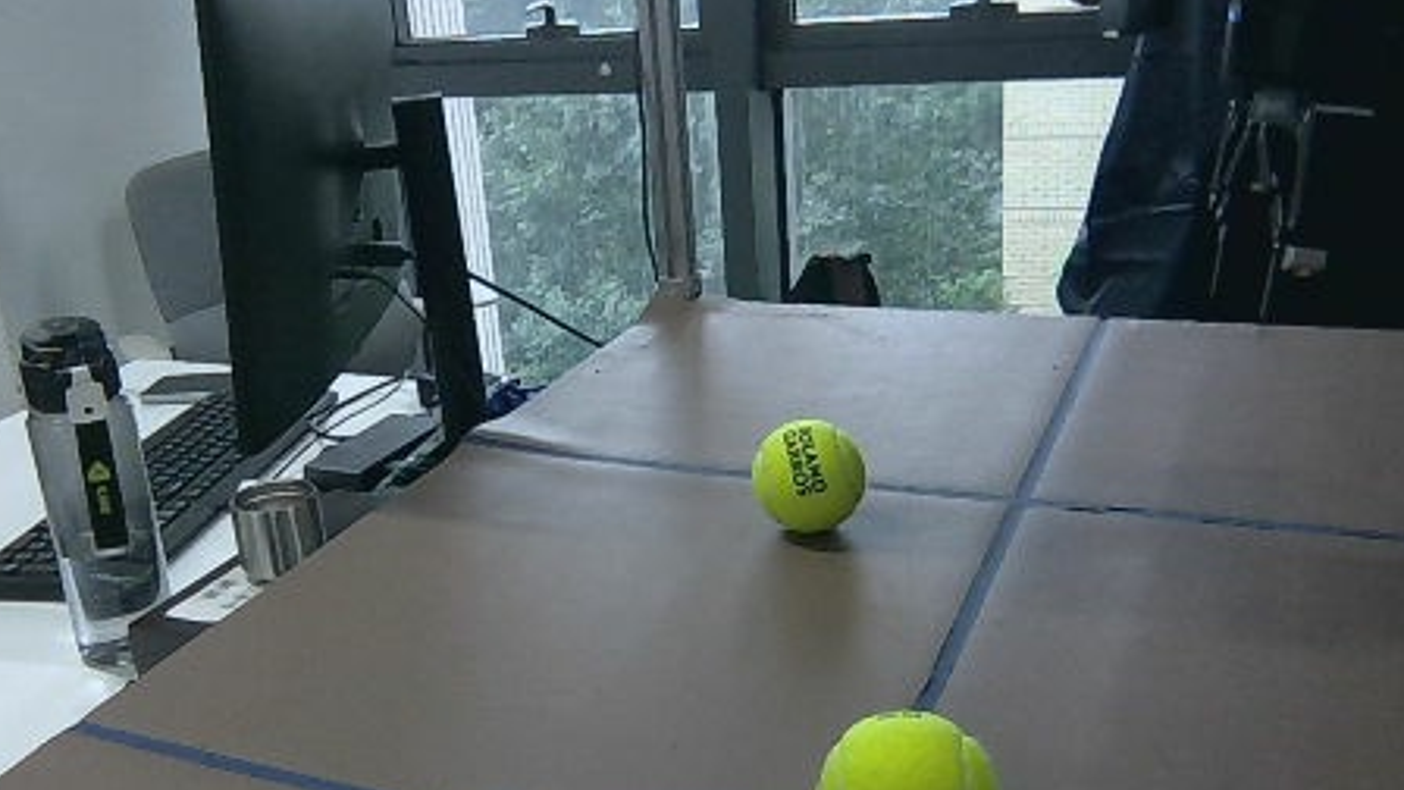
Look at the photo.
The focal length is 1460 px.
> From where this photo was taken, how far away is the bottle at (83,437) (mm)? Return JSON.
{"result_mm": 951}
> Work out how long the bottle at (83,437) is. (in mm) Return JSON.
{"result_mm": 222}
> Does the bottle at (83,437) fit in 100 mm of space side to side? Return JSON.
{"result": true}
